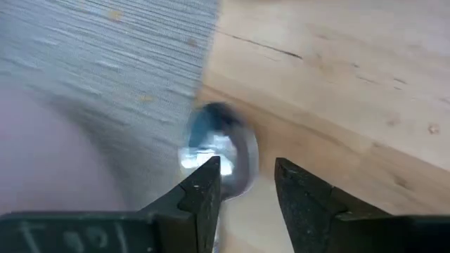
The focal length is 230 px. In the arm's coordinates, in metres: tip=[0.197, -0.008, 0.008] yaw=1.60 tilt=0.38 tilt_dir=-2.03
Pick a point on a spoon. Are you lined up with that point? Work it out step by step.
Spoon: pixel (221, 136)
Where the gripper would land: (254, 162)
Offset right in the image: about -0.017 m
Offset up in the image: about 0.012 m
Image right, in the arm's axes = (cos(yaw), sin(yaw)) = (cos(1.60), sin(1.60)) = (-0.029, 1.000)
Image up, in the arm's axes = (-sin(yaw), cos(yaw)) = (-1.000, -0.029)
Move = offset right * image right + offset up * image up = -0.017 * (-0.029, 1.000) + 0.012 * (-1.000, -0.029) = (-0.012, -0.017) m
Goal = tip + move = (0.197, -0.008) + (-0.012, -0.017) = (0.185, -0.025) m
Length of the move = sqrt((-0.012)^2 + (-0.017)^2) = 0.021 m
Lined up (within 0.02 m)? 0.021 >= 0.02, so no
